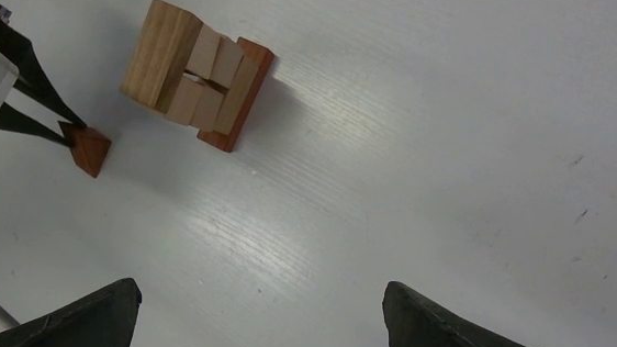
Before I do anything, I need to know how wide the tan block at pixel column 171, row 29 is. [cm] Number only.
3.1
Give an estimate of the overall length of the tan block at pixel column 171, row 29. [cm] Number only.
5.9
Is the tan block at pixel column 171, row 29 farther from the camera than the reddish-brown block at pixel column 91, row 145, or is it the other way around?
reddish-brown block
